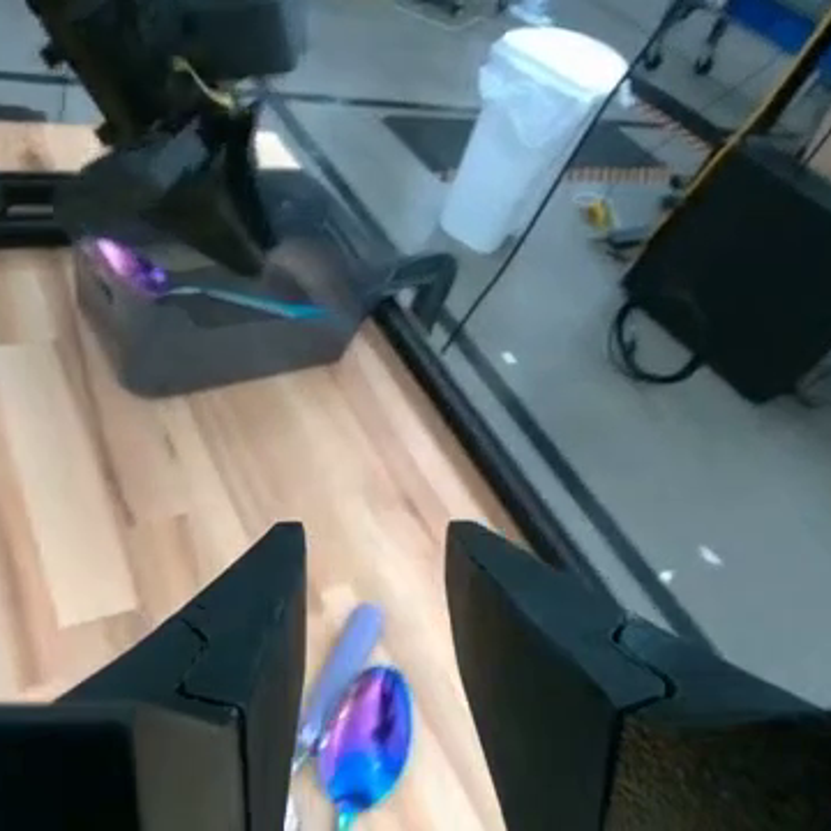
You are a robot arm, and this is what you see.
my fingertips and the lavender handle, less than 60 cm apart? Reply YES or NO.
Answer:
YES
